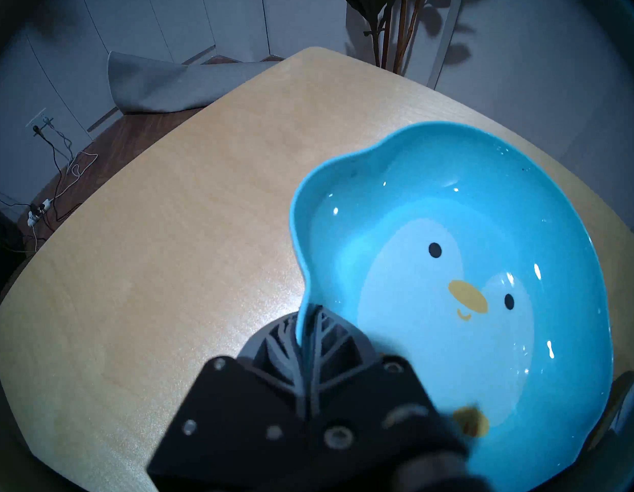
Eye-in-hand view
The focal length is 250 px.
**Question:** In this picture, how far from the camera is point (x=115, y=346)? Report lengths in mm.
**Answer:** approx. 165 millimeters

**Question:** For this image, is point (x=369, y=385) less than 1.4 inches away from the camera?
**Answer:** no

